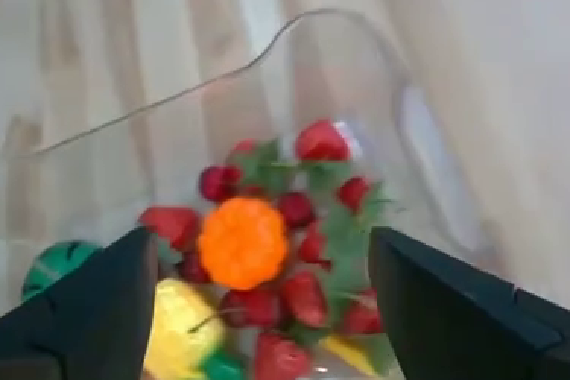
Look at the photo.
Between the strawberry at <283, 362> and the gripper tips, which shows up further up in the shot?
The gripper tips.
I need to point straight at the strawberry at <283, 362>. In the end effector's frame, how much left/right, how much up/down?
Right 1.7 centimeters, then down 12.7 centimeters.
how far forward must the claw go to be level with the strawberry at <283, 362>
10.3 centimeters.
